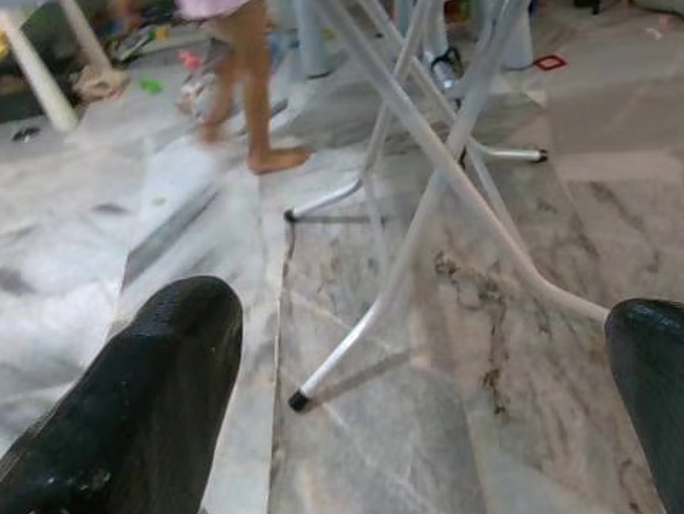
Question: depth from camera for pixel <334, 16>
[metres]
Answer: 0.600 m.

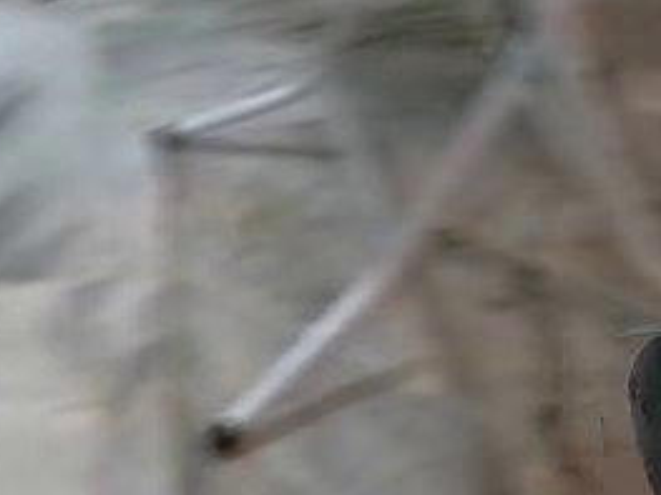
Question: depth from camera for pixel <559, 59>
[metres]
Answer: 0.835 m.

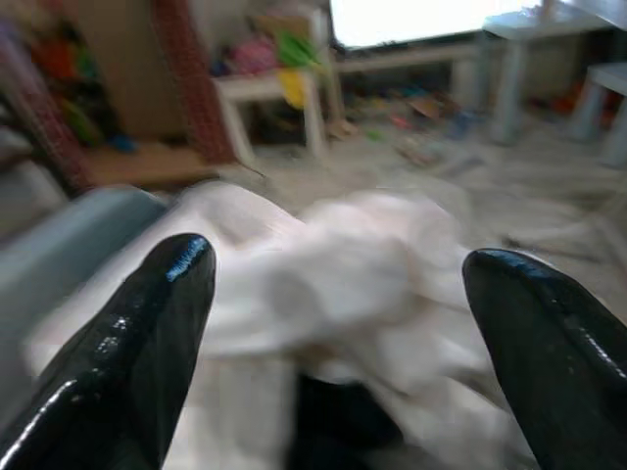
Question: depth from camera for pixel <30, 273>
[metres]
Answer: 0.299 m.

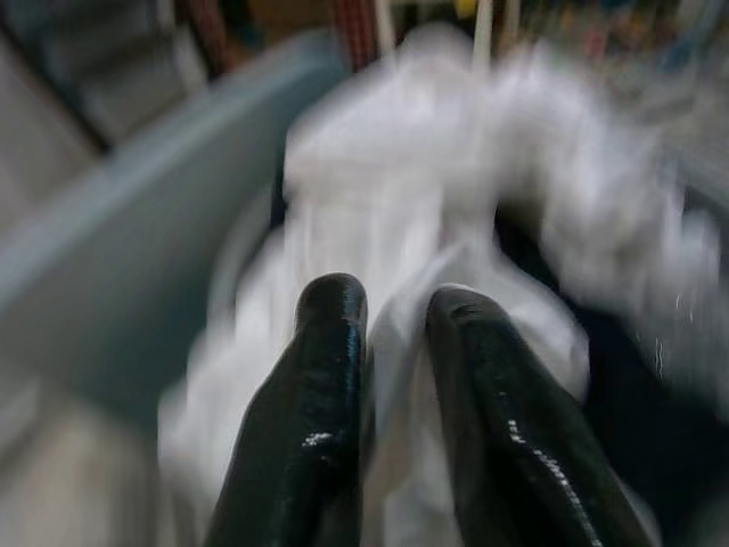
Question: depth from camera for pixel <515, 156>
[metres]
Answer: 0.209 m.

